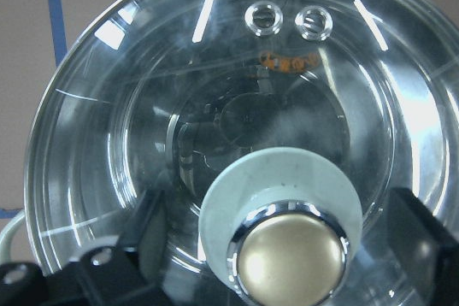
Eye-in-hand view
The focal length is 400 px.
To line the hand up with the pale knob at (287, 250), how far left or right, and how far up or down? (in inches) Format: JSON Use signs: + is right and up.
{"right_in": 0.1, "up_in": -0.3}

